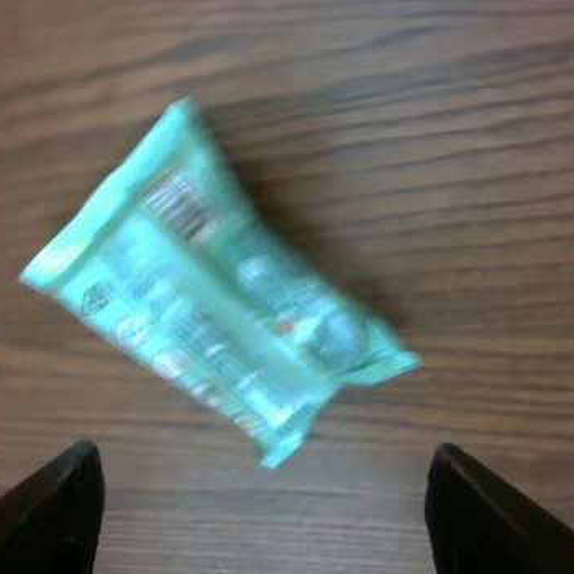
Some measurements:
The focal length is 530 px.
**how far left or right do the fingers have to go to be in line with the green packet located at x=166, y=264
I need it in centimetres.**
left 3.5

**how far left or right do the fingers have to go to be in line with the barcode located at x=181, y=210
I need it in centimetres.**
left 3.0

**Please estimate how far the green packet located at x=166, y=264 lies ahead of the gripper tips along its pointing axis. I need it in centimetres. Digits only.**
10.6

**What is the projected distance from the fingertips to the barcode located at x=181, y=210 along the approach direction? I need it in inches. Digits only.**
4.4

